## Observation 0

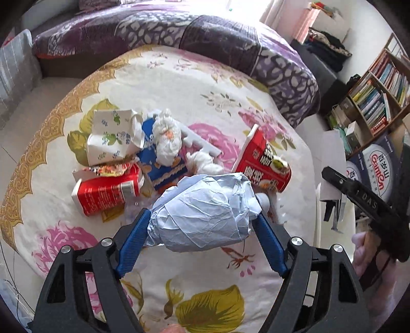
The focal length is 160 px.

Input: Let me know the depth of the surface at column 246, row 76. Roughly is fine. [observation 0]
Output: around 16 in
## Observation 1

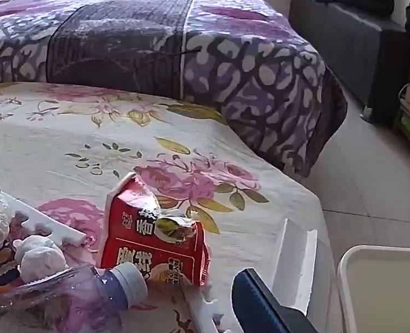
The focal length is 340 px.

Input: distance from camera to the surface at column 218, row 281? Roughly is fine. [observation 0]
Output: around 7 in
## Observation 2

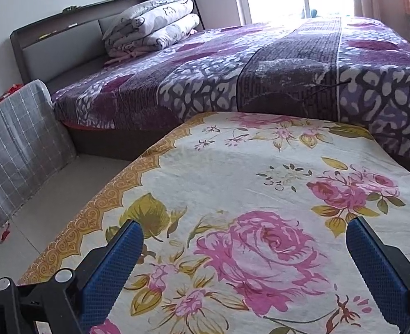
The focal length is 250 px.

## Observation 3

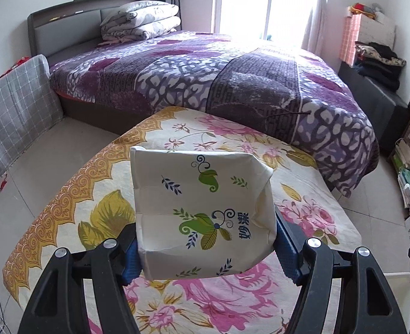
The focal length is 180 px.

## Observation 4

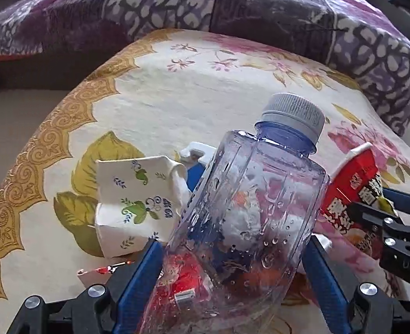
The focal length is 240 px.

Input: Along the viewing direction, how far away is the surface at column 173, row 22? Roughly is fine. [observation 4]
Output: around 19 in
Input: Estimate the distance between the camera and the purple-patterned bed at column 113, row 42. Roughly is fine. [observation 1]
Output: around 23 in
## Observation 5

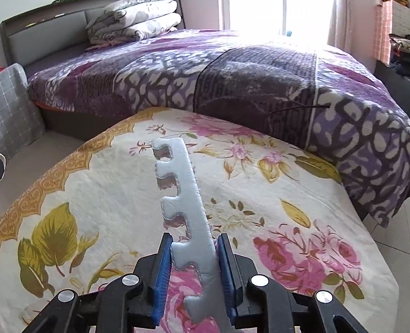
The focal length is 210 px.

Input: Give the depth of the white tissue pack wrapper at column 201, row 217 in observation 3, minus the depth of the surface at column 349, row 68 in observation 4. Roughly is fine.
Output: -13 in
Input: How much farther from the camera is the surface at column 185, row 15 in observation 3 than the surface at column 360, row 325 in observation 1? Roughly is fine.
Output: 67 in
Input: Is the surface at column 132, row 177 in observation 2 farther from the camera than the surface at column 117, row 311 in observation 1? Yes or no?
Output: yes
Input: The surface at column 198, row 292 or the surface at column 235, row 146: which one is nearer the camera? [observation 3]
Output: the surface at column 198, row 292
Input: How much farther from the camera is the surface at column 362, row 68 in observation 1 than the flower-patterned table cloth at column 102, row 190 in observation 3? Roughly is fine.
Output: 37 in
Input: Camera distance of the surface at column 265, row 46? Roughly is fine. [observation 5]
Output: around 29 in
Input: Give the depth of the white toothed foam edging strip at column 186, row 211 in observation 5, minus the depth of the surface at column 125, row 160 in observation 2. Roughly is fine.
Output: -41 in
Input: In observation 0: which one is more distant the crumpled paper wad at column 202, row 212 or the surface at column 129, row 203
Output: the surface at column 129, row 203
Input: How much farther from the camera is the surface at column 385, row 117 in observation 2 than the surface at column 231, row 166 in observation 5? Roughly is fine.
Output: 5 in
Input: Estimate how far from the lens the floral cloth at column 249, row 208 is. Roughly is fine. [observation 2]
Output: around 15 in
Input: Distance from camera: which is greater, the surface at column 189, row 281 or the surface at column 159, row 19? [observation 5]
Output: the surface at column 159, row 19
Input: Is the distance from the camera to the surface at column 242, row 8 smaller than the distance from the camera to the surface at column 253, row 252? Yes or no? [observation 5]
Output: no
